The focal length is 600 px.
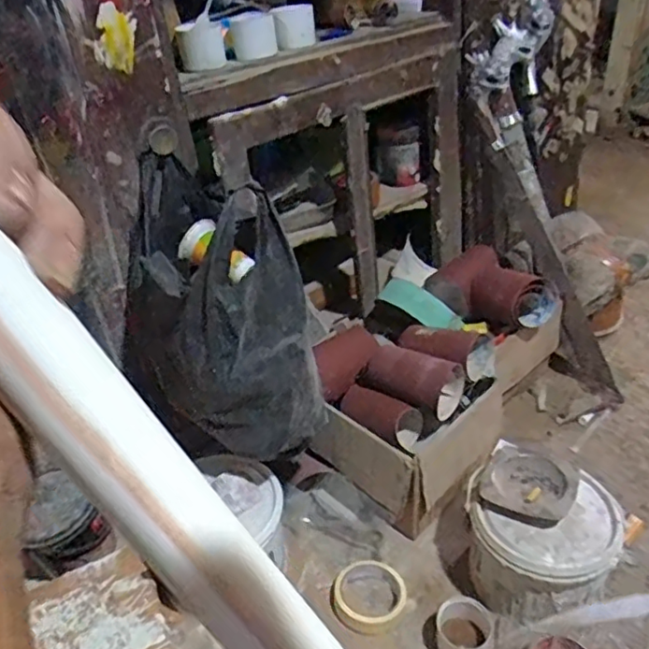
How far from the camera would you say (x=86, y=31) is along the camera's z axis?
27.92 inches

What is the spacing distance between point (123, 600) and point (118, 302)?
0.40m

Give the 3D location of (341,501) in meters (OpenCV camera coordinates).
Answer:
(0.028, 0.283, 0.960)

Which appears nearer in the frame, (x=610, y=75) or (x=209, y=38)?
(x=209, y=38)

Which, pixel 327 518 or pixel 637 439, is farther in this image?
pixel 637 439

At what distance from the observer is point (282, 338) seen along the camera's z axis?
2.304ft

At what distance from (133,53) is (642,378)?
41.96 inches

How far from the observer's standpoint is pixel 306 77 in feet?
3.05

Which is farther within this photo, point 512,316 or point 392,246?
point 392,246

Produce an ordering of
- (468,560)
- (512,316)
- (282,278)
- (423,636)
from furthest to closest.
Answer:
1. (512,316)
2. (468,560)
3. (423,636)
4. (282,278)

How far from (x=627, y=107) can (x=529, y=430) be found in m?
1.94

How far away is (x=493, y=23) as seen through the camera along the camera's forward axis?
1.06 m

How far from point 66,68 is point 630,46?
230.7 cm

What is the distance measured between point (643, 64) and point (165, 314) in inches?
97.80

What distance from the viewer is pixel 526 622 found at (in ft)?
2.52

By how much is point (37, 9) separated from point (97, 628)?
72.4 centimetres

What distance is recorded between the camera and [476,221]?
48.39 inches

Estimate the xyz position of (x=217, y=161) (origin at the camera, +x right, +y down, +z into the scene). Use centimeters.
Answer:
(-14.3, -21.8, 80.3)

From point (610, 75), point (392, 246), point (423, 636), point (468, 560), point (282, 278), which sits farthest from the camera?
point (610, 75)

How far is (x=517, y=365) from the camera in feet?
3.51

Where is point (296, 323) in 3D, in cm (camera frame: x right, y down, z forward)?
(-3.2, -0.2, 70.6)

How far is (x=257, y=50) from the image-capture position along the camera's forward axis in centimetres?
91.5

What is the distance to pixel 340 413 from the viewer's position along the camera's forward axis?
2.877ft
